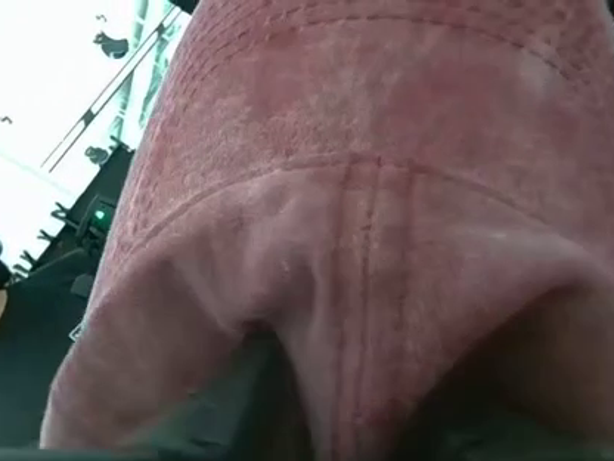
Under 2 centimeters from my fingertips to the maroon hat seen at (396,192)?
No.
